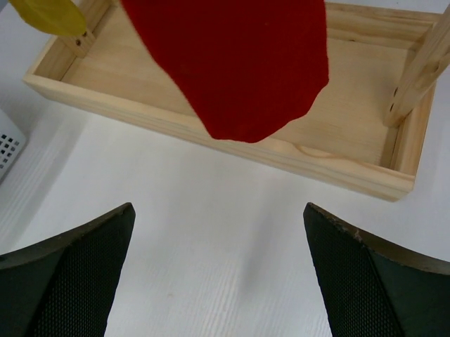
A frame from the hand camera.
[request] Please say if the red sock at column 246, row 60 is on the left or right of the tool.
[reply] right
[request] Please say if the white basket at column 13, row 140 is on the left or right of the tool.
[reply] left
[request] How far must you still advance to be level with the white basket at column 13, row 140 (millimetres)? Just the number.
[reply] 228
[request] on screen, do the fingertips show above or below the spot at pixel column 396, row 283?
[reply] above
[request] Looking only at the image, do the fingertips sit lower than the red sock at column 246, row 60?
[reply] yes
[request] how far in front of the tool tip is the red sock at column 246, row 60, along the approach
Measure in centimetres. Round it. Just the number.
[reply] 3
